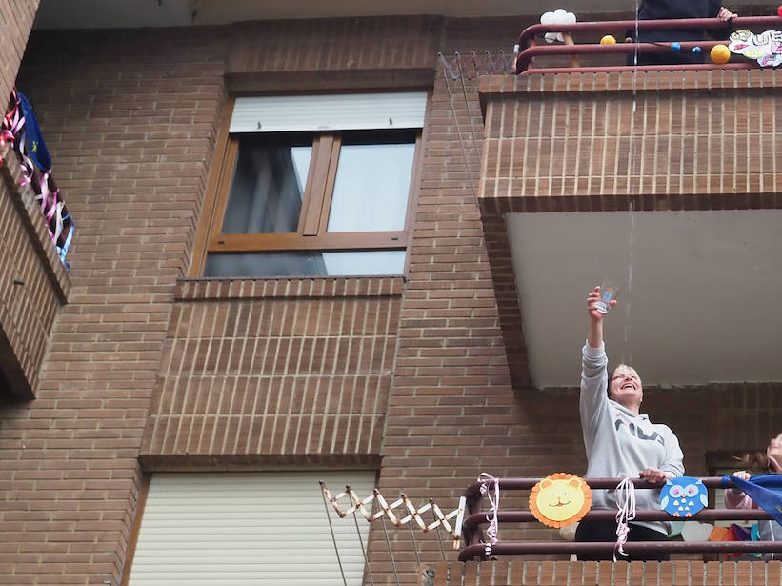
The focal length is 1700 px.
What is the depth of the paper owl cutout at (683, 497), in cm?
823.4
